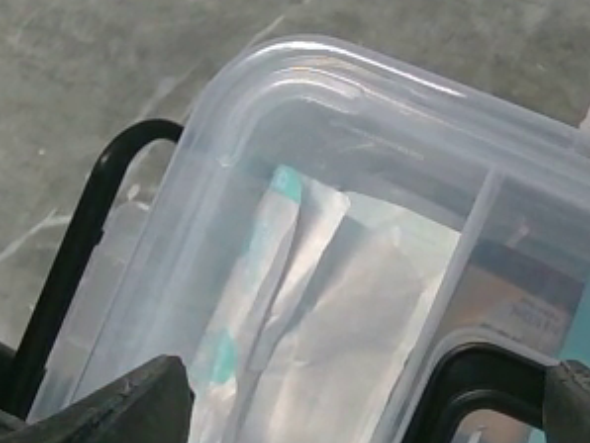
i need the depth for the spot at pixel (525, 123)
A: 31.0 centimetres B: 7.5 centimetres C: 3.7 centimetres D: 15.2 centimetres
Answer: D
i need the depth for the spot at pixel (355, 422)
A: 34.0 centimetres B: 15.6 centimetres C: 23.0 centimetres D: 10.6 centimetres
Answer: B
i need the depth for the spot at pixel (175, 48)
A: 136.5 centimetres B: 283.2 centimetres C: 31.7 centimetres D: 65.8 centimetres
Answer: C
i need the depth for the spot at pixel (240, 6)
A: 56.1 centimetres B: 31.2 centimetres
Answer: B
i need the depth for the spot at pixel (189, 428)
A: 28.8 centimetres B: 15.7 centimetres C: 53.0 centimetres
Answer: B
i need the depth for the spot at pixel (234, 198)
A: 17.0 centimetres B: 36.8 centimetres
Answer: A
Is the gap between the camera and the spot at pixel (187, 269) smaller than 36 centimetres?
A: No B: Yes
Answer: B
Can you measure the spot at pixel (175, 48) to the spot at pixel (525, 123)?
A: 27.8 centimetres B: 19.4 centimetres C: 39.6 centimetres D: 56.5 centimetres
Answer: B
